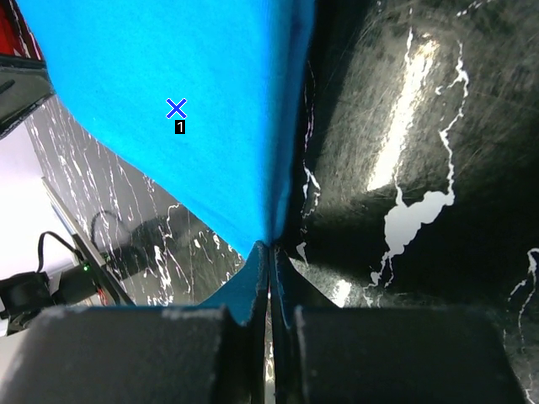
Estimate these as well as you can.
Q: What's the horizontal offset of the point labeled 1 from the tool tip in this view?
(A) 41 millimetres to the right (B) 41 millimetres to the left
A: B
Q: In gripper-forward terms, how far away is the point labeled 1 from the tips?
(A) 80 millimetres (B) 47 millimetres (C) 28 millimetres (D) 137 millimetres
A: B
